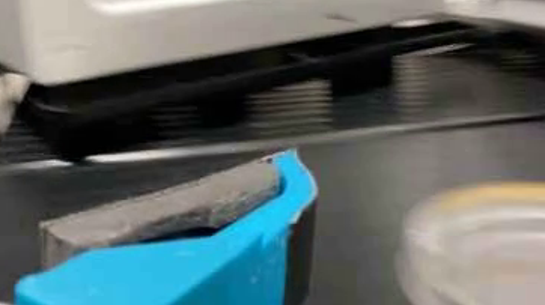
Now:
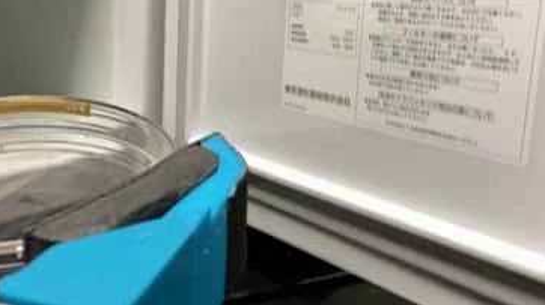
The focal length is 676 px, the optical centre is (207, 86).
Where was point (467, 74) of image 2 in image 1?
out of view
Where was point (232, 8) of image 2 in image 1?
out of view
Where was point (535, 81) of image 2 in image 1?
out of view
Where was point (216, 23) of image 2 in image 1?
out of view
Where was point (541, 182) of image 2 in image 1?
out of view
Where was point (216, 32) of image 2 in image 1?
out of view
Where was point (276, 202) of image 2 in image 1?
out of view
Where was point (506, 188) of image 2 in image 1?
out of view
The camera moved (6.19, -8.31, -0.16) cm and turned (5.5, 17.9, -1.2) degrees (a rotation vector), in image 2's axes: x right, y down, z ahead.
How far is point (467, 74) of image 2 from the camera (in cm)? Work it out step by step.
Match in image 1: out of view, so can't triangulate
Estimated depth ~ 32.8 cm
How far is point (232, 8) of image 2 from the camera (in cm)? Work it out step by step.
Match in image 1: out of view, so can't triangulate
Estimated depth ~ 47.3 cm
